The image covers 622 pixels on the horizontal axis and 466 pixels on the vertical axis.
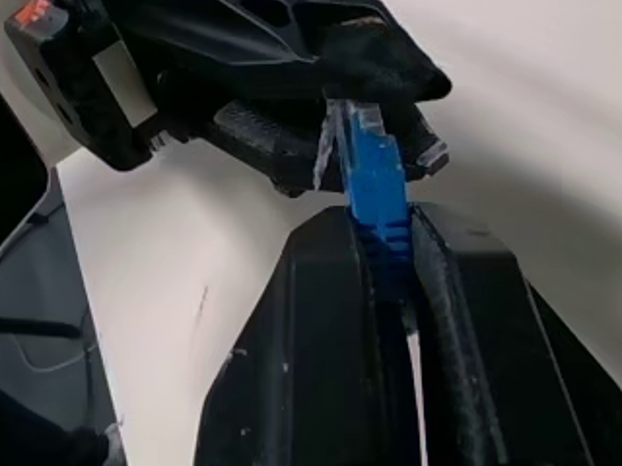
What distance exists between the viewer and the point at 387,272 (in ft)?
0.29

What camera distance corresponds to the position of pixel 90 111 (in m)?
0.17

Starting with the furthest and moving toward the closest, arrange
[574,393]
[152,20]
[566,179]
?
1. [566,179]
2. [152,20]
3. [574,393]

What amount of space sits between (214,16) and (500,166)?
0.10m

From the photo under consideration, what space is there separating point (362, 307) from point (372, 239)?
0.077 ft

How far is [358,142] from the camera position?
109 mm

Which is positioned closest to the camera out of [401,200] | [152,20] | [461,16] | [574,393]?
[574,393]

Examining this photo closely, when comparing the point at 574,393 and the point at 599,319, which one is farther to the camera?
the point at 599,319

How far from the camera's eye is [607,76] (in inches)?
8.25

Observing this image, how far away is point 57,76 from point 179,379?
0.379 ft

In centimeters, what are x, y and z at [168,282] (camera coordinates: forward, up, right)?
(27.0, -1.7, -5.0)

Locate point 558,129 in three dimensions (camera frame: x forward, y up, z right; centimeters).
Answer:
(20.9, 2.9, 6.8)

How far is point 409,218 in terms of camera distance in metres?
0.10

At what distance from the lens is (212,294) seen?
0.25m

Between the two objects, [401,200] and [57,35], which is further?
[57,35]

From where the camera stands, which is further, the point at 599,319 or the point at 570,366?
the point at 599,319

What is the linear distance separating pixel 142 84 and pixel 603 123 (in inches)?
4.71

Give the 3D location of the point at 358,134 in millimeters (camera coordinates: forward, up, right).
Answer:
(111, 14, 7)

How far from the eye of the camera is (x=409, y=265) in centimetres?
9.0

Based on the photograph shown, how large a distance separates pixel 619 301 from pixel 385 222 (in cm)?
10.1

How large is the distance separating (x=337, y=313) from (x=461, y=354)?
0.01 metres

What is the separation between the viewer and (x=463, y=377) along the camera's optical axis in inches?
2.65

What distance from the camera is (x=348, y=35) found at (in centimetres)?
12.4
